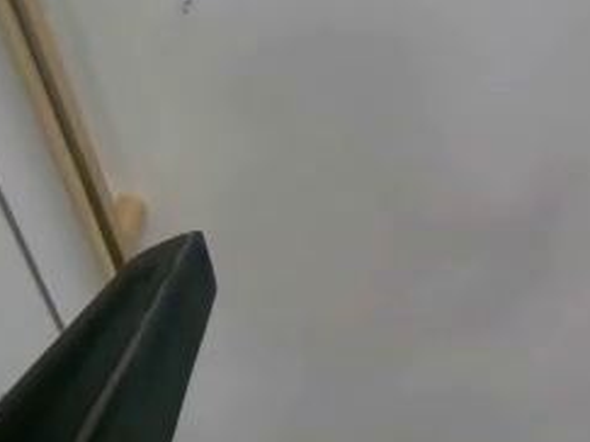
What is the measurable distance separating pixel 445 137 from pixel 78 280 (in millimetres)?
129

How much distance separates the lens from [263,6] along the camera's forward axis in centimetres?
21.2

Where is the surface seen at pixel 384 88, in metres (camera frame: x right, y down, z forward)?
(0.026, -0.037, 0.225)

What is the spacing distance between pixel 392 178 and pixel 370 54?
0.136 feet

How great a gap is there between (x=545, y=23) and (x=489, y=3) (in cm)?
1.7

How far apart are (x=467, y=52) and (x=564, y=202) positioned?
0.208ft

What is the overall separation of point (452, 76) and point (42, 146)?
4.62 inches

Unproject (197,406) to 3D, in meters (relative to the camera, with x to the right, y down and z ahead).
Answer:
(-0.036, 0.072, 0.312)

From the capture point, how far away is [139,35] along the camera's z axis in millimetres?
219

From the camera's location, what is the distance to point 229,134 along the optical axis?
23.6cm

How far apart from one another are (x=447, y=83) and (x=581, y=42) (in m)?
0.039

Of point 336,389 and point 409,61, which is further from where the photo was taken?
point 336,389

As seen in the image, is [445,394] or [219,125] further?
[445,394]

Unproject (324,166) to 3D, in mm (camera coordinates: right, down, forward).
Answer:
(10, -16, 241)

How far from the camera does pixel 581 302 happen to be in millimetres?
274

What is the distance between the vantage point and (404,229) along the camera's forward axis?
0.256 metres

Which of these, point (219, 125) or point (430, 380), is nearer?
point (219, 125)

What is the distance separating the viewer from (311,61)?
221mm

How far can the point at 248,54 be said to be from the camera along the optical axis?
8.67 inches

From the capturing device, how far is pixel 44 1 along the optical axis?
0.701ft

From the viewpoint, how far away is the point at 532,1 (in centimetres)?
20.6
